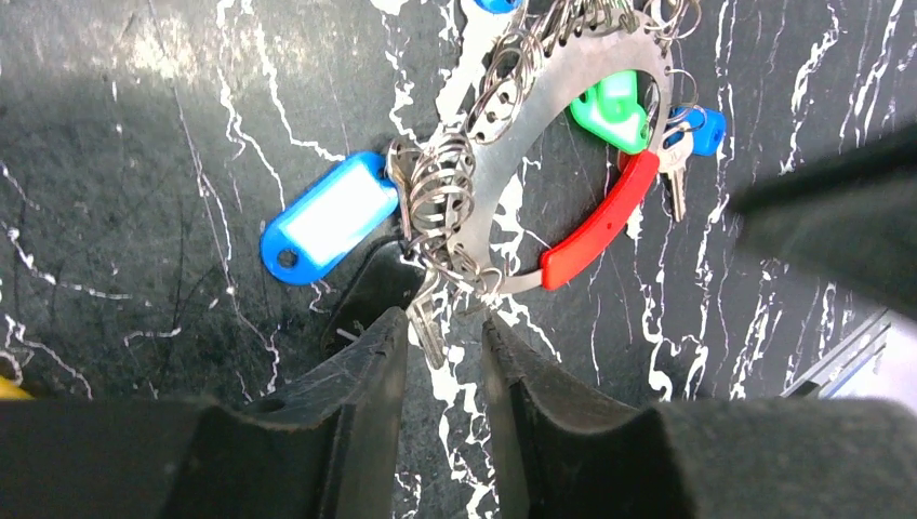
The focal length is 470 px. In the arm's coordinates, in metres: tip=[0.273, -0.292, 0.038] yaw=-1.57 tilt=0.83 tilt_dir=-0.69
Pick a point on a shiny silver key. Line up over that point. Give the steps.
Shiny silver key: at (419, 313)
Where the gripper would land: (409, 300)
Gap right in the image ≈ 0.004 m
Gap up in the image ≈ -0.006 m
Image right, in the arm's axes = (cos(yaw), sin(yaw)) = (cos(-1.57), sin(-1.57)) = (0.001, -1.000)
Image up, in the arm's axes = (-sin(yaw), cos(yaw)) = (1.000, 0.001)
Move = gap right × image right + gap up × image up = 0.004 × (0.001, -1.000) + (-0.006) × (1.000, 0.001) = (-0.006, -0.004) m
New position = tip + move = (0.273, -0.292) + (-0.006, -0.004) = (0.267, -0.296) m
Length of the move = √((-0.006)² + (-0.004)²) = 0.007 m
Lined up already (within 0.02 m)? 0.007 < 0.02, so yes
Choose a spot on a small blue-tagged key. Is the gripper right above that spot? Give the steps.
Small blue-tagged key: at (316, 231)
Where the gripper would land: (409, 300)
Gap right in the image ≈ -0.032 m
Gap up in the image ≈ 0.029 m
Image right, in the arm's axes = (cos(yaw), sin(yaw)) = (cos(-1.57), sin(-1.57)) = (0.001, -1.000)
Image up, in the arm's axes = (-sin(yaw), cos(yaw)) = (1.000, 0.001)
Move = gap right × image right + gap up × image up = -0.032 × (0.001, -1.000) + 0.029 × (1.000, 0.001) = (0.029, 0.032) m
New position = tip + move = (0.273, -0.292) + (0.029, 0.032) = (0.302, -0.260) m
Length of the move = √(0.029² + 0.032²) = 0.043 m
Lined up (within 0.02 m)? 0.043 ≥ 0.02, so no
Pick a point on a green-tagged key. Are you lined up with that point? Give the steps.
Green-tagged key: at (606, 110)
Where the gripper would land: (409, 300)
Gap right in the image ≈ 0.085 m
Gap up in the image ≈ 0.066 m
Image right, in the arm's axes = (cos(yaw), sin(yaw)) = (cos(-1.57), sin(-1.57)) = (0.001, -1.000)
Image up, in the arm's axes = (-sin(yaw), cos(yaw)) = (1.000, 0.001)
Move = gap right × image right + gap up × image up = 0.085 × (0.001, -1.000) + 0.066 × (1.000, 0.001) = (0.066, -0.085) m
New position = tip + move = (0.273, -0.292) + (0.066, -0.085) = (0.339, -0.377) m
Length of the move = √(0.066² + (-0.085)²) = 0.108 m
Lined up (within 0.02 m)? 0.108 ≥ 0.02, so no
